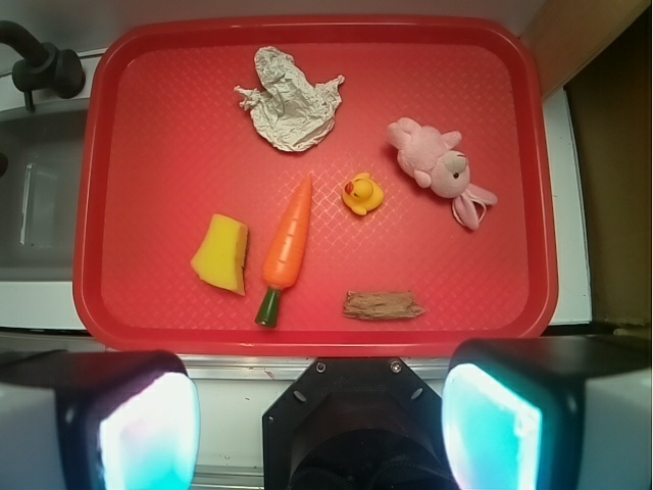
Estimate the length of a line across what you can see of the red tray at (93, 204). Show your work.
True size ≈ 43.8 cm
Edges: (81, 184), (549, 187)
Size in the image = sqrt((549 - 81)^2 + (187 - 184)^2) = 468 px
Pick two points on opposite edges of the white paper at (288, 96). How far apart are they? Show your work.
True size ≈ 7.1 cm
Edges: (269, 142), (300, 69)
Size in the image = sqrt((300 - 269)^2 + (142 - 69)^2) = 79 px
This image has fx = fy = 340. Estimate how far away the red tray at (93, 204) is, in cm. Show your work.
Depth = focal length * true size / size in the image = 340 * 43.8 / 468 = 31.8 cm
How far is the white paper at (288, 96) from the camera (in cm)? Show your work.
Depth = focal length * true size / size in the image = 340 * 7.1 / 79 = 30.6 cm
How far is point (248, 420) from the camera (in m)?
0.299
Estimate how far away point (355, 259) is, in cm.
30.9
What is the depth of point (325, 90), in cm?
31.6
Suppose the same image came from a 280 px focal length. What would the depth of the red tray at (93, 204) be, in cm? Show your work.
Depth = focal length * true size / size in the image = 280 * 43.8 / 468 = 26.2 cm
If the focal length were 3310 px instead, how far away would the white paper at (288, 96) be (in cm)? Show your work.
Depth = focal length * true size / size in the image = 3310 * 7.1 / 79 = 297.5 cm
